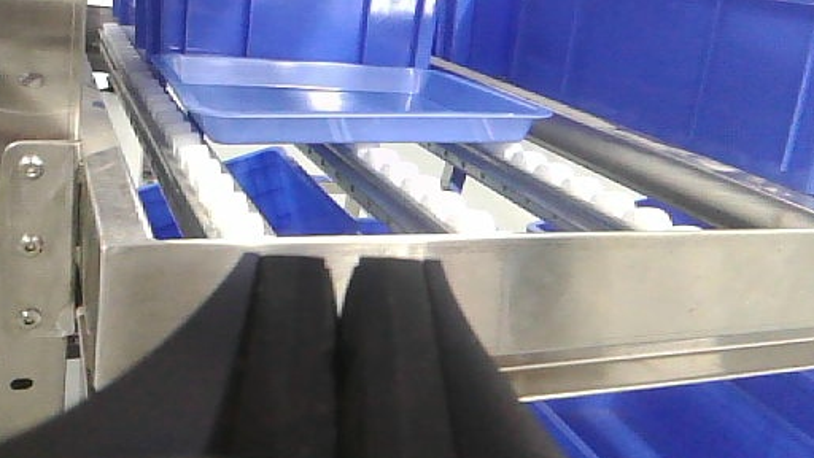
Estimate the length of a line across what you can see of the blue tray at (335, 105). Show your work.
Actual span ≈ 34.1 cm
Edge pixels: (180, 97), (543, 117)
Apparent span = √((543 − 180)² + (117 − 97)²) = 364 px
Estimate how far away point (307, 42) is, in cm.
85.8
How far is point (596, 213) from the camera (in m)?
0.60
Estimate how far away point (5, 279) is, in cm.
43.7
